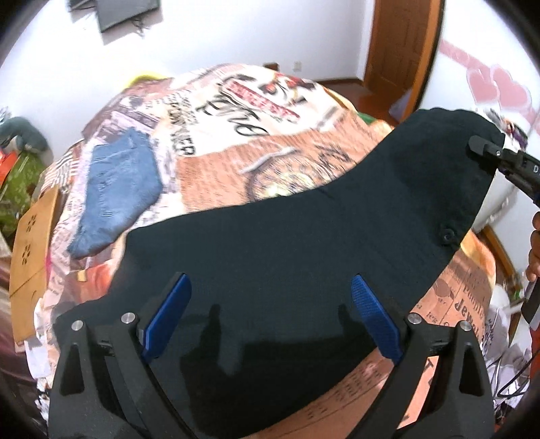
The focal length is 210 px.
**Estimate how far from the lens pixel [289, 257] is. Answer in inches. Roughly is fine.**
8in

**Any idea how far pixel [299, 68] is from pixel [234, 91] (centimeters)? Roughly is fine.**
146cm

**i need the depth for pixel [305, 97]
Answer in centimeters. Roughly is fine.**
44cm

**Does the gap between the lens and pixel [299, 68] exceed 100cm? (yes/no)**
yes

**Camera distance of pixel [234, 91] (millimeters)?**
497mm

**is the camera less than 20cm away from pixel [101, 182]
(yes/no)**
no

